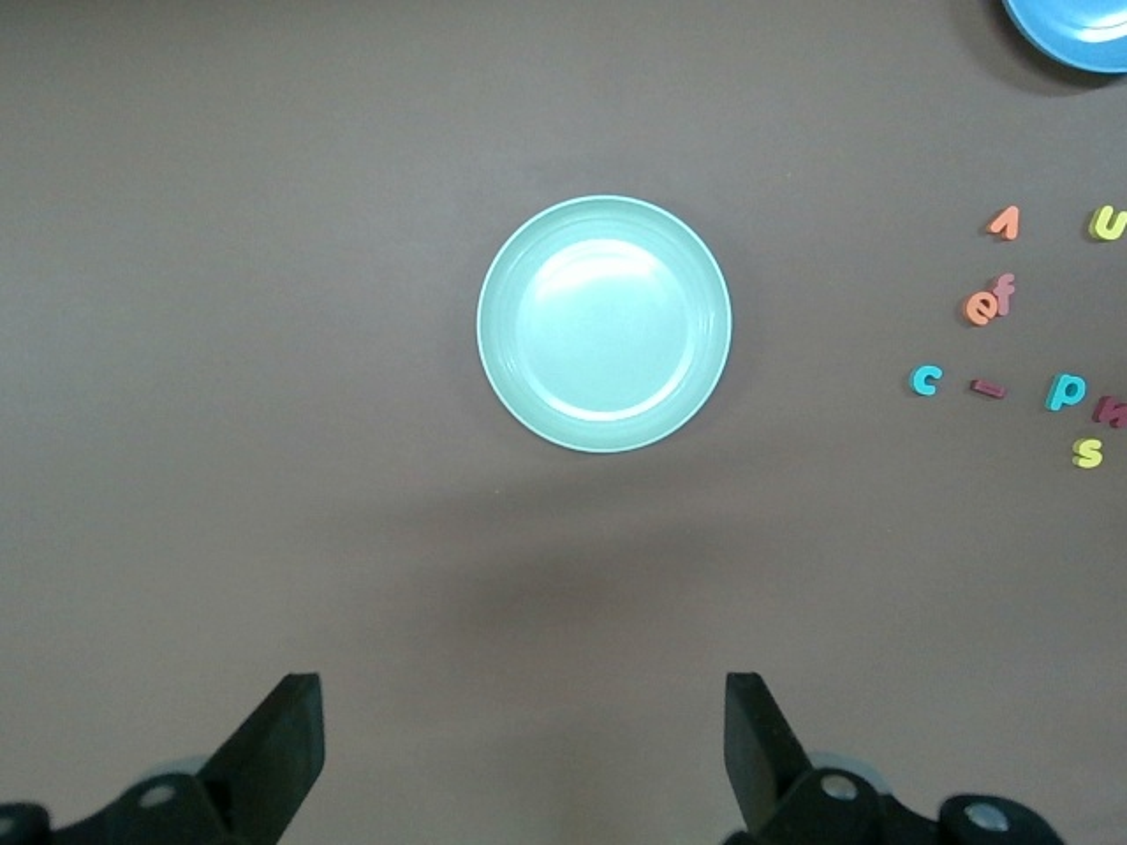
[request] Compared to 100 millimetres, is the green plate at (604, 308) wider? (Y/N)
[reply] Y
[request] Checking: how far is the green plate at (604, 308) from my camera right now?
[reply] around 54.3 centimetres
